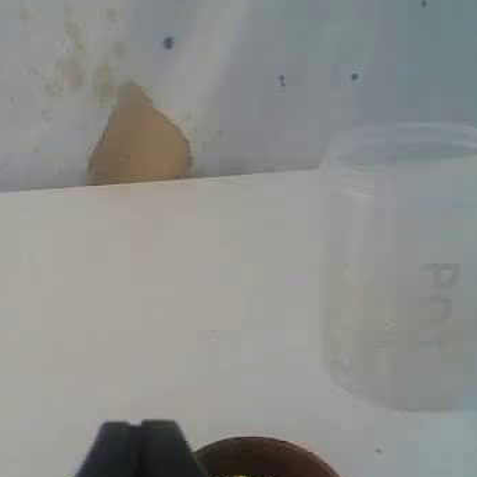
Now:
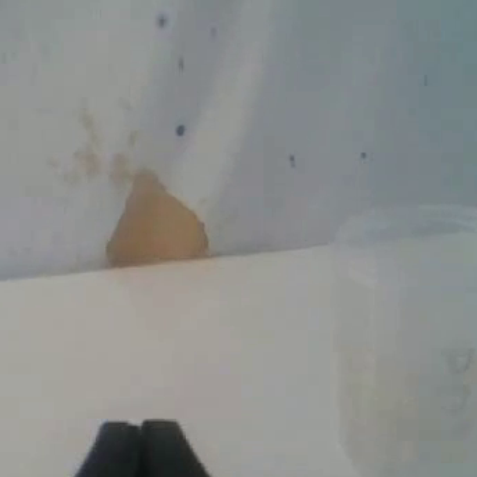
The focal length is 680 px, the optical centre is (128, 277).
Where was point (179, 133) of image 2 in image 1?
[167, 46]
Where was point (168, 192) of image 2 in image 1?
[154, 106]
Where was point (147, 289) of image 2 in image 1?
[131, 206]
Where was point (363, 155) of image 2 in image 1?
[355, 72]
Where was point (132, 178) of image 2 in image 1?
[117, 90]
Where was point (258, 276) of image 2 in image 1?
[243, 196]
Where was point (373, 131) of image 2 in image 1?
[366, 46]
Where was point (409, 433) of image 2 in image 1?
[391, 346]
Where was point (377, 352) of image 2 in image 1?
[365, 266]
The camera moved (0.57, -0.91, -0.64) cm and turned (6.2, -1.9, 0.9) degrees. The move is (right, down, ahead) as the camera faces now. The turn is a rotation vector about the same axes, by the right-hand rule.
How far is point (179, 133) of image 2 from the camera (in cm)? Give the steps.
In image 1: (167, 46)
Lens distortion: small
Without the rotation = (167, 46) rotated by (-6.2, 1.9, -0.9) degrees = (185, 124)
Parallax in y = 124 − 133 = -9 px, too small to triangulate
Estimated depth ≈ 69.9 cm
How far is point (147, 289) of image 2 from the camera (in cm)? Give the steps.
In image 1: (131, 206)
Lens distortion: small
Without the rotation = (131, 206) rotated by (-6.2, 1.9, -0.9) degrees = (153, 280)
Parallax in y = 280 − 289 = -9 px, too small to triangulate
Estimated depth ≈ 69.4 cm
